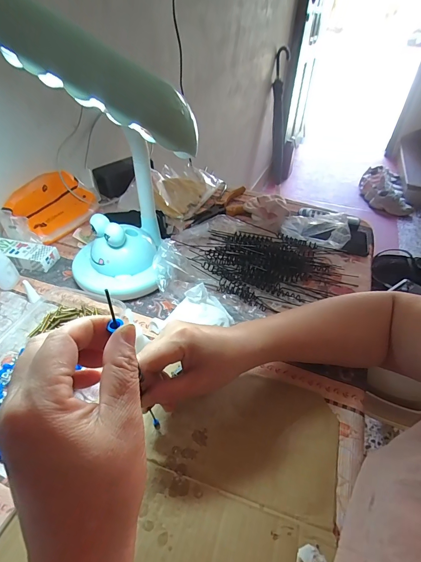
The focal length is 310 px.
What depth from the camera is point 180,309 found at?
1.323ft

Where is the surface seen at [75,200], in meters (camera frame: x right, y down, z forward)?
(-0.255, -0.152, 0.602)

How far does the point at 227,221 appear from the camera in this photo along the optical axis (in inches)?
23.20

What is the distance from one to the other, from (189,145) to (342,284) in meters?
0.35

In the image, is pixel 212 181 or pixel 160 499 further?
pixel 212 181

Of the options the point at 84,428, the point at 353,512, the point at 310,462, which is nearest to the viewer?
the point at 84,428

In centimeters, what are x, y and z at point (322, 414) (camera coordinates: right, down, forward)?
(11.8, 14.1, 32.1)

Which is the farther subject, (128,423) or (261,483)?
(261,483)

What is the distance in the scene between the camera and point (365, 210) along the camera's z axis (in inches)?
98.76

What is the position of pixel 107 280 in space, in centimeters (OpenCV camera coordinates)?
(-14.1, 0.0, 43.0)

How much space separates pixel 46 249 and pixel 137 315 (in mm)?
206

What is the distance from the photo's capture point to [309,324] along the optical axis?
0.32 m

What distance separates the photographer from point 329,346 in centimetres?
32.3

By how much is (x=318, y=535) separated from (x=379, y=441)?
0.99 meters

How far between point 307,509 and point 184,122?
1.060 feet

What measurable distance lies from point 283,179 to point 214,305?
2532mm

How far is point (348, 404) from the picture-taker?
13.10 inches

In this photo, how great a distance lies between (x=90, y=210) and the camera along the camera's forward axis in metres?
0.61

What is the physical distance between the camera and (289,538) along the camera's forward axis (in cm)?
23.9

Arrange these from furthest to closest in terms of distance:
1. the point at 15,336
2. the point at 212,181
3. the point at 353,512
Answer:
the point at 212,181 > the point at 15,336 > the point at 353,512

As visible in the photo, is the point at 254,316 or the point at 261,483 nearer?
the point at 261,483

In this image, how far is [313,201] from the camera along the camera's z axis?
273.4 cm

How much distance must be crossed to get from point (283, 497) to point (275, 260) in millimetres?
311
